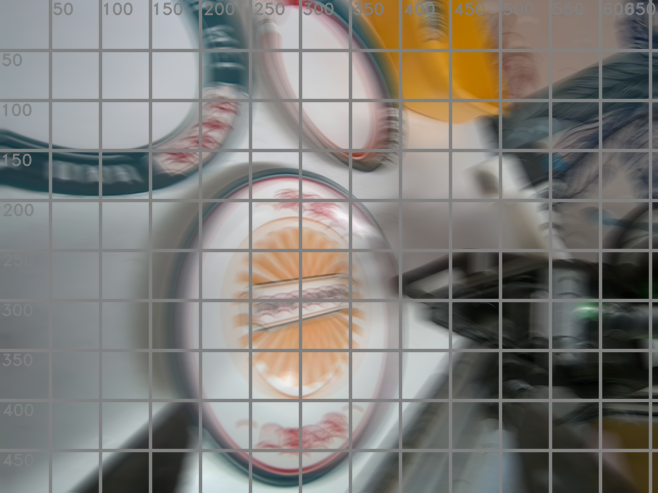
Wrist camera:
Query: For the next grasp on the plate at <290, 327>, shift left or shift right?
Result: left
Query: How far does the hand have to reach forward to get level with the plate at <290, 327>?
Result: approx. 4.1 inches
